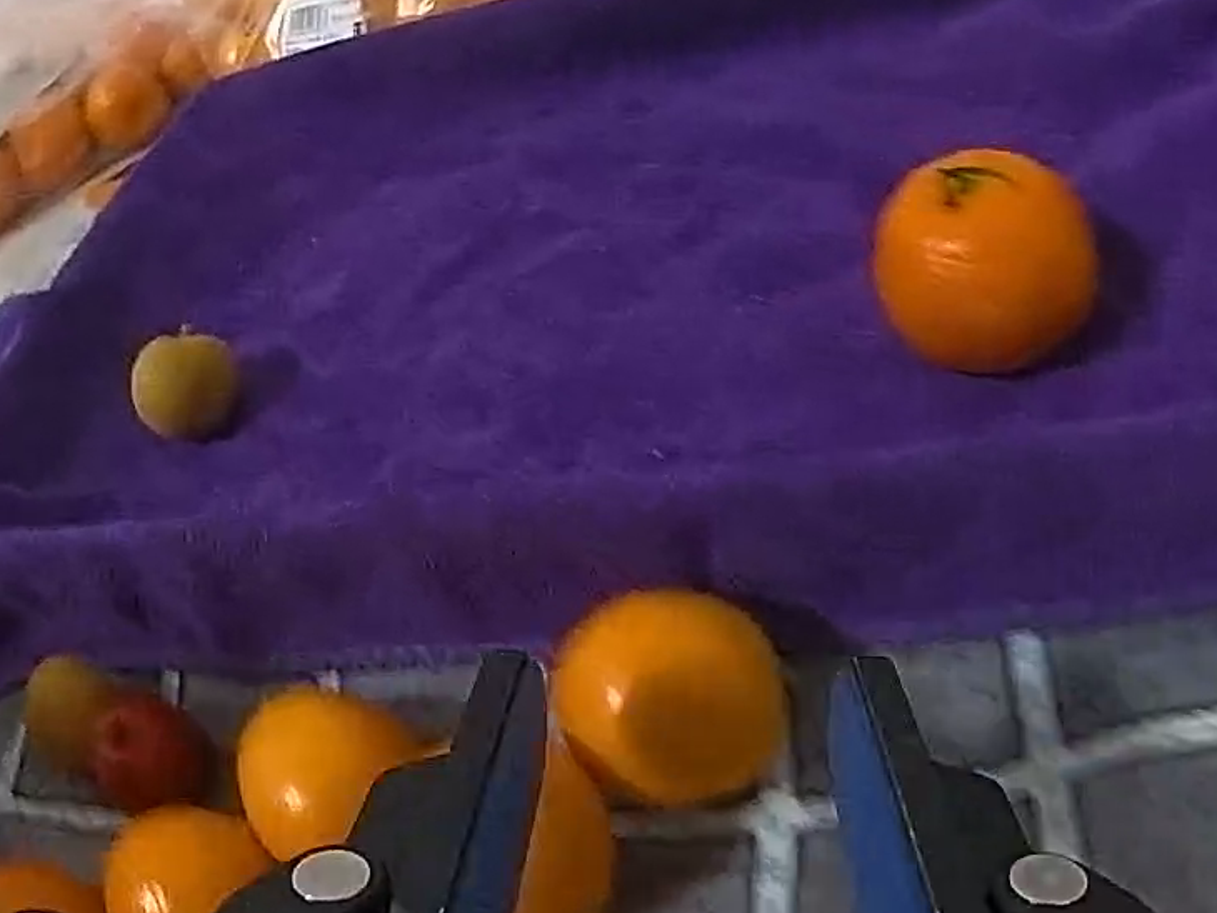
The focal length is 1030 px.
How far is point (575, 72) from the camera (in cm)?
30.3
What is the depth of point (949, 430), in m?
0.185
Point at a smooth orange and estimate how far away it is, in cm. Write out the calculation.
Pixel: (982, 270)
Opposite edges: (985, 150), (985, 374)
Apparent size = 374 - 150 = 224 px
Actual size ~ 4.1 cm
Depth = focal length * actual size / apparent size = 1030 * 4.1 / 224 = 18.9 cm
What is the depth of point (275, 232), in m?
0.293
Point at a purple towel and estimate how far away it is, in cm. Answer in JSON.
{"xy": [529, 270], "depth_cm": 25.1}
